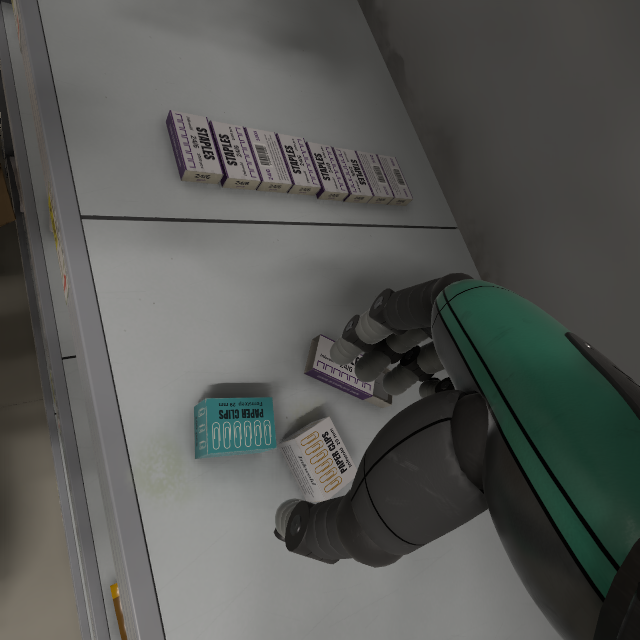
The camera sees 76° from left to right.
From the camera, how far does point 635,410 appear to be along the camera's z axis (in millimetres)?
77

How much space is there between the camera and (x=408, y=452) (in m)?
0.097

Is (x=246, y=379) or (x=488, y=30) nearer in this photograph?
(x=246, y=379)

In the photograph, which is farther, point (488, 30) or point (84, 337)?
point (488, 30)

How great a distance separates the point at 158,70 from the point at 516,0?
50.4 centimetres

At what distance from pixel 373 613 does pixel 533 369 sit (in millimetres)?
327

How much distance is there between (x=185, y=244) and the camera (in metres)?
0.361

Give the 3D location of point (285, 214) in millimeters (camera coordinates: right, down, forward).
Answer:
(-37, -113, 439)

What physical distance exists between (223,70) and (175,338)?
33.6cm

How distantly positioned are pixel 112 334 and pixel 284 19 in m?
0.527

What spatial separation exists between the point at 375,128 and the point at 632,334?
1.437 feet

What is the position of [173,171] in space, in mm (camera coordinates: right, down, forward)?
(-137, -139, 383)

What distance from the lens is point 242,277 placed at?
0.380 metres

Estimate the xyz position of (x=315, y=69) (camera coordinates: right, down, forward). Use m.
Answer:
(-0.006, -0.351, 0.574)

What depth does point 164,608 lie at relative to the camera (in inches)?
10.12

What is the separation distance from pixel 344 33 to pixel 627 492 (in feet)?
2.515

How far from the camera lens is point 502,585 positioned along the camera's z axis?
0.407 m

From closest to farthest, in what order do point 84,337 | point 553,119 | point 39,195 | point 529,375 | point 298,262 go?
point 529,375
point 84,337
point 298,262
point 553,119
point 39,195

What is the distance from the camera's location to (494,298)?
0.377ft

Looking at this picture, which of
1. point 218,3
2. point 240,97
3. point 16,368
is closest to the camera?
point 240,97

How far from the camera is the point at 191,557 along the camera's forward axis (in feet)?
0.902

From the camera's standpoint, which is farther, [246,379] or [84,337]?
[246,379]

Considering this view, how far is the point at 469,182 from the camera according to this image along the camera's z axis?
26.05 inches
